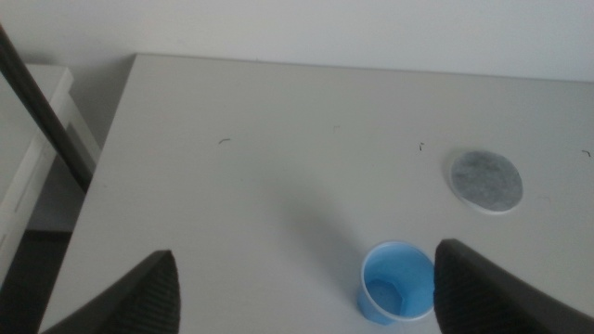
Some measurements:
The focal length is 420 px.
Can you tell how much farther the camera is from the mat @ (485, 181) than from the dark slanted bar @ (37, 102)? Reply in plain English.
The offset in depth of the mat @ (485, 181) relative to the dark slanted bar @ (37, 102) is 11.9 cm.
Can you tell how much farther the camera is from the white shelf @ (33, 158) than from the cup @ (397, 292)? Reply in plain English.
The offset in depth of the white shelf @ (33, 158) relative to the cup @ (397, 292) is 7.7 cm.
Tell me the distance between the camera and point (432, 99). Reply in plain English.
The camera sees point (432, 99) at a depth of 60.6 cm.
